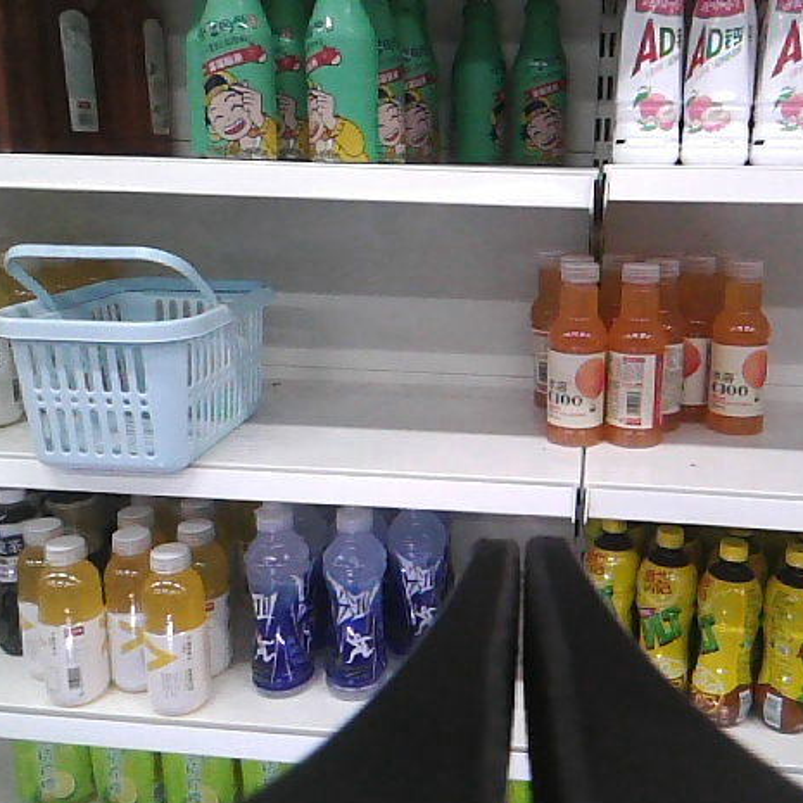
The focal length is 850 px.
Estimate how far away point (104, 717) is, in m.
0.933
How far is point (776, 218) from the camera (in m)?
1.068
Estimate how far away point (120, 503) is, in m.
1.072
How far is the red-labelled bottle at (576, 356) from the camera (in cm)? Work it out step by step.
Real size ≈ 19.4 cm
Endpoints: (573, 444), (581, 263)
Size in pixels = √((581 - 573)² + (444 - 263)²) = 181 px
Distance = focal length × real size / size in pixels = 850 × 19.4 / 181 = 91.1 cm
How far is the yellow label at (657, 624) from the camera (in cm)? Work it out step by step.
Real size ≈ 5.6 cm
Endpoints: (639, 624), (691, 624)
Size in pixels = 691 - 639 = 52 px
Distance = focal length × real size / size in pixels = 850 × 5.6 / 52 = 91.5 cm
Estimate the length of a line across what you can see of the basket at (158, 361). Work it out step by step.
Real size ≈ 25.4 cm
Endpoints: (15, 350), (259, 369)
Size in pixels = √((259 - 15)² + (369 - 350)²) = 245 px
